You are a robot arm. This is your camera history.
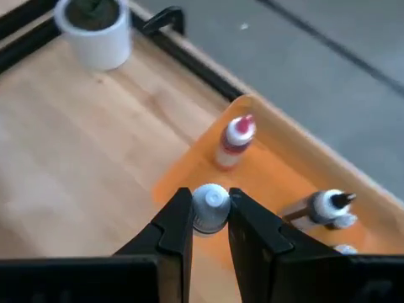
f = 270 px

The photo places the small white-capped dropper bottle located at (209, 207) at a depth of 9.9 cm.
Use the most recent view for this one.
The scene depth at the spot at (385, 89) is 153.1 cm.
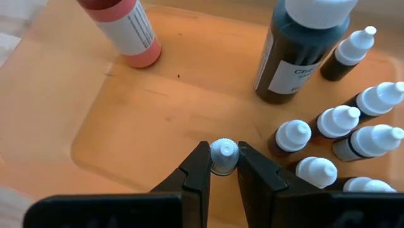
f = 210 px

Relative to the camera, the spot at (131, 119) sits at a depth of 16.7 cm.
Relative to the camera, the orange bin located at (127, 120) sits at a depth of 16.8 cm.
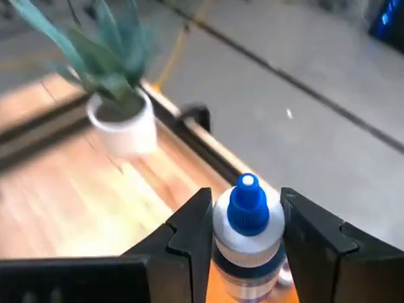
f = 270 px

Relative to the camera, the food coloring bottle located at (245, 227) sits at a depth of 9.1 cm.
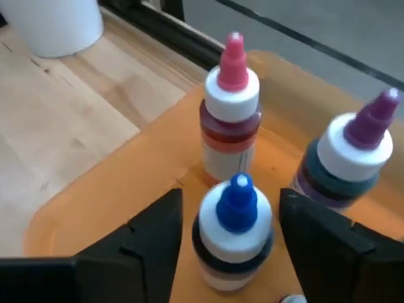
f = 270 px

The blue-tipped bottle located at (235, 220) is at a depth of 9.5 cm.
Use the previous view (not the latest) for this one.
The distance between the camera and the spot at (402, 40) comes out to 198.2 cm.
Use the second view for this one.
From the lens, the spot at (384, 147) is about 11.4 cm away.
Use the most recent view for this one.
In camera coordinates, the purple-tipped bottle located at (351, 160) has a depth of 11.1 cm.
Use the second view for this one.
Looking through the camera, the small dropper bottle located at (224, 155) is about 9.6 cm away.
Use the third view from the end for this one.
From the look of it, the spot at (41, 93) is 18.4 cm from the camera.
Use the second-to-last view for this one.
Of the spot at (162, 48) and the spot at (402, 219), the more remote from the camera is the spot at (162, 48).
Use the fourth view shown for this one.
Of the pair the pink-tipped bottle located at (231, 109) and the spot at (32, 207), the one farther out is the spot at (32, 207).
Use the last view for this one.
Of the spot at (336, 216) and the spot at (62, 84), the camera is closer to the spot at (336, 216).
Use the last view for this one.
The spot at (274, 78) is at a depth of 20.2 cm.
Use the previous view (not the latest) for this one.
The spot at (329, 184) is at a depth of 132.6 cm.
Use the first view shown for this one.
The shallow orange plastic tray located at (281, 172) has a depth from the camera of 38.9 cm.
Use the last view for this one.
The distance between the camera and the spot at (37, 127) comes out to 24.7 cm.
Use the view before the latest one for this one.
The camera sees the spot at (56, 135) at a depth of 49.3 cm.
